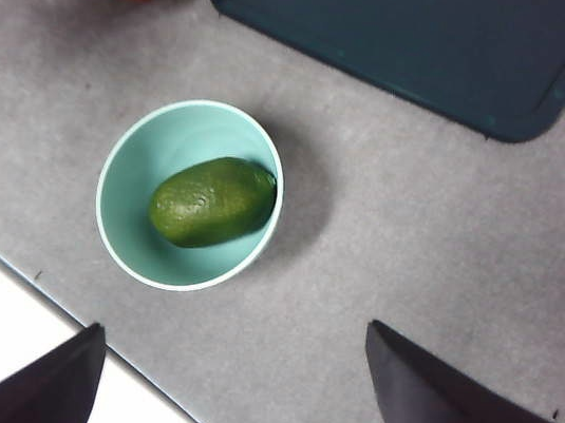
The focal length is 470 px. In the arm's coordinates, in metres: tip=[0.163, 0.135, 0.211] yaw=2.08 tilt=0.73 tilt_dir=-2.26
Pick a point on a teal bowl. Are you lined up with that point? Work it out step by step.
Teal bowl: at (117, 236)
Going straight down, the gripper lands at: (328, 357)
Gap right in the image ≈ -0.120 m
Gap up in the image ≈ 0.070 m
Image right, in the arm's axes = (cos(yaw), sin(yaw)) = (cos(2.08), sin(2.08)) = (-0.487, 0.873)
Image up, in the arm's axes = (-sin(yaw), cos(yaw)) = (-0.873, -0.487)
Move = gap right × image right + gap up × image up = -0.120 × (-0.487, 0.873) + 0.070 × (-0.873, -0.487) = (-0.003, -0.139) m
Target = tip + move = (0.163, 0.135) + (-0.003, -0.139) = (0.160, -0.004) m
Distance to move = √((-0.003)² + (-0.139)²) = 0.139 m
Lined up (within 0.02 m)? 0.139 ≥ 0.02, so no
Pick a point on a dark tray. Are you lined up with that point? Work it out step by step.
Dark tray: at (416, 35)
Going straight down, the gripper lands at: (328, 357)
Gap right in the image ≈ 0.070 m
Gap up in the image ≈ 0.210 m
Image right, in the arm's axes = (cos(yaw), sin(yaw)) = (cos(2.08), sin(2.08)) = (-0.487, 0.873)
Image up, in the arm's axes = (-sin(yaw), cos(yaw)) = (-0.873, -0.487)
Move = gap right × image right + gap up × image up = 0.070 × (-0.487, 0.873) + 0.210 × (-0.873, -0.487) = (-0.217, -0.041) m
Target = tip + move = (0.163, 0.135) + (-0.217, -0.041) = (-0.054, 0.094) m
Distance to move = √((-0.217)² + (-0.041)²) = 0.221 m
Lined up (within 0.02 m)? 0.221 ≥ 0.02, so no
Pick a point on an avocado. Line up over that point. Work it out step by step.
Avocado: at (210, 202)
Going straight down, the gripper lands at: (328, 357)
Gap right in the image ≈ -0.059 m
Gap up in the image ≈ 0.088 m
Image right, in the arm's axes = (cos(yaw), sin(yaw)) = (cos(2.08), sin(2.08)) = (-0.487, 0.873)
Image up, in the arm's axes = (-sin(yaw), cos(yaw)) = (-0.873, -0.487)
Move = gap right × image right + gap up × image up = -0.059 × (-0.487, 0.873) + 0.088 × (-0.873, -0.487) = (-0.048, -0.094) m
Target = tip + move = (0.163, 0.135) + (-0.048, -0.094) = (0.115, 0.041) m
Distance to move = √((-0.048)² + (-0.094)²) = 0.106 m
Lined up already (within 0.02 m)? 0.106 ≥ 0.02, so no
